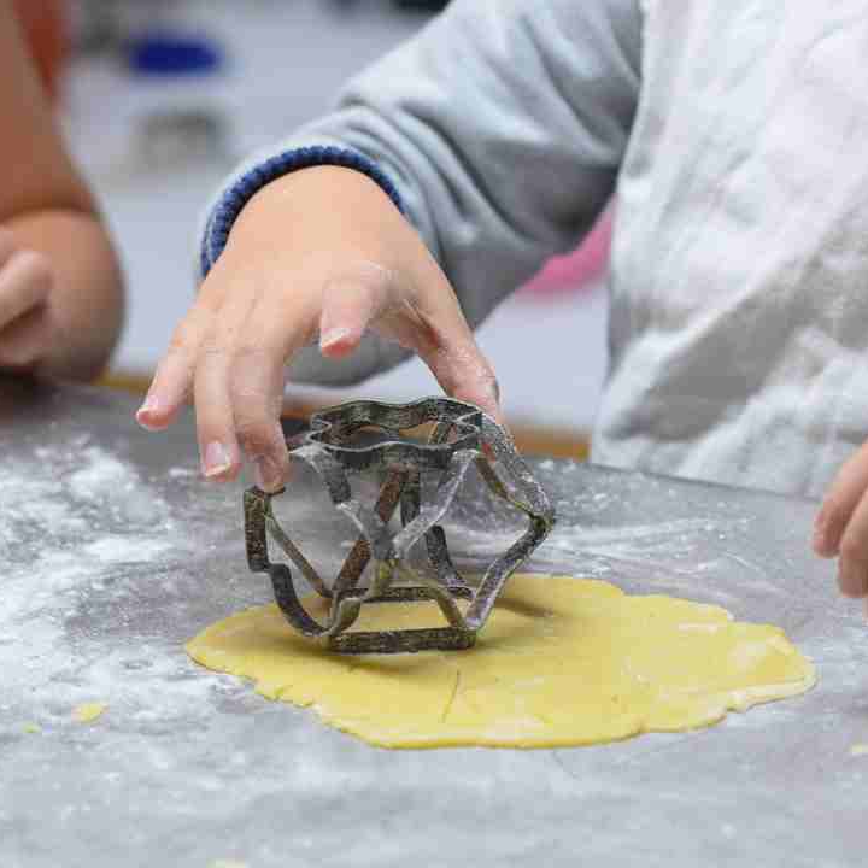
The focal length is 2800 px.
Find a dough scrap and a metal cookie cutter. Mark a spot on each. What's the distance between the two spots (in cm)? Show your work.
Dough scrap: pixel (523, 670), depth ≈ 74.0 cm
Metal cookie cutter: pixel (416, 522), depth ≈ 75.0 cm
Difference across the image ≈ 4.8 cm
Depth difference = 75.0 - 74.0 = 1.0 cm
Distance = √(difference across the image² + depth difference²) = √(4.8² + 1.0²) = 4.9 cm
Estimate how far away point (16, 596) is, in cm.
77.3
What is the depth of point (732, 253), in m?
0.942
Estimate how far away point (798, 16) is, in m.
0.935
